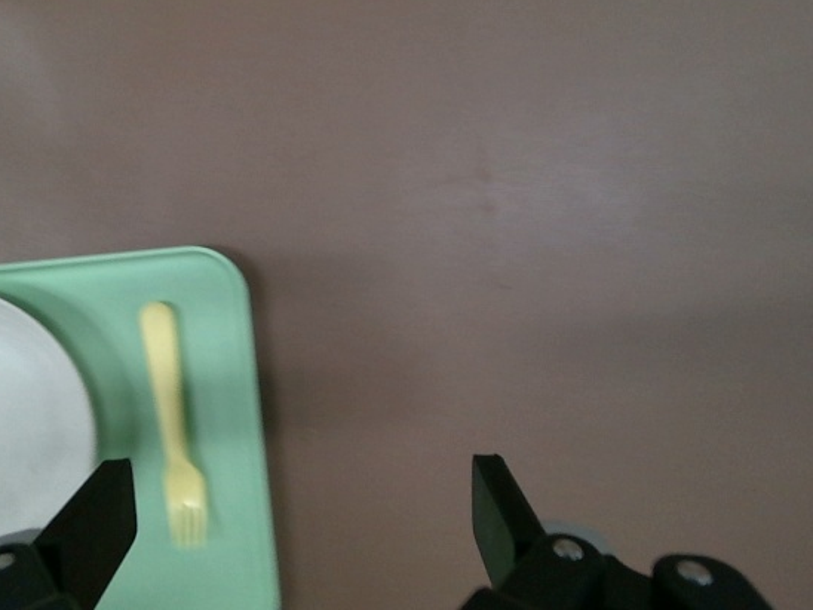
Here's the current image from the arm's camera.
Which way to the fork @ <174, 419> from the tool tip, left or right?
left
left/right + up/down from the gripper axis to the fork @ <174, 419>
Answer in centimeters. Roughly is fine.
left by 10 centimeters / down by 7 centimeters
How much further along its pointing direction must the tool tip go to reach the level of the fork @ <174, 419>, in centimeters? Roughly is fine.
20 centimeters
